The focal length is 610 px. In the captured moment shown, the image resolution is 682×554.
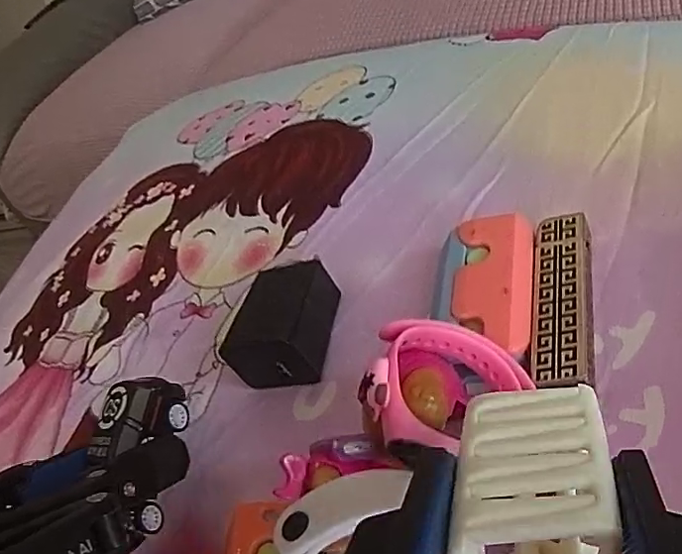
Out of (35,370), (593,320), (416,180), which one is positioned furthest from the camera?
(35,370)

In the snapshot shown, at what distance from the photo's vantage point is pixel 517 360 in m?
0.209

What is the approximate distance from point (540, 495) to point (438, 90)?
32.3cm

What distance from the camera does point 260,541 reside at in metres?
0.200

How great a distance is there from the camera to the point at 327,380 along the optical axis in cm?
26.2

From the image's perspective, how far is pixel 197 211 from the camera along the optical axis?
0.411 m

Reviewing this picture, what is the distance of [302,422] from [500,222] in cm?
11.8

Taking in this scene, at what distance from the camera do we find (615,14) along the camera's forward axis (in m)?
0.395

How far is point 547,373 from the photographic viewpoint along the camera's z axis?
197mm

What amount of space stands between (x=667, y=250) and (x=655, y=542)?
172mm

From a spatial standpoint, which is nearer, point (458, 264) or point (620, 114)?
point (458, 264)

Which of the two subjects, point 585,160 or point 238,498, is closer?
point 238,498

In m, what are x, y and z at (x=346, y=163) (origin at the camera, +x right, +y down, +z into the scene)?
(0.002, -0.068, 0.365)

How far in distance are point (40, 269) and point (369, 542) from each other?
19.67 inches

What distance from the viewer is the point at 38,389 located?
0.382 meters

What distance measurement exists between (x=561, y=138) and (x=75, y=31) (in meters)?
1.424

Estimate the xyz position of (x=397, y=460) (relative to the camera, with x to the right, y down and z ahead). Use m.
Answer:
(0.016, 0.056, 0.181)

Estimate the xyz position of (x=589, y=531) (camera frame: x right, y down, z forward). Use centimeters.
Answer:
(3.9, 4.3, 8.8)

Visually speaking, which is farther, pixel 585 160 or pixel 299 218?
pixel 299 218

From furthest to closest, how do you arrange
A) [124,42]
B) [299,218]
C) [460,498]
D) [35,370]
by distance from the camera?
[124,42], [35,370], [299,218], [460,498]

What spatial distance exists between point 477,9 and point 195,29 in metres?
0.615

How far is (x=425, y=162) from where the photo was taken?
329 millimetres

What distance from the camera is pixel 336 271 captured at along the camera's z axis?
0.306 meters
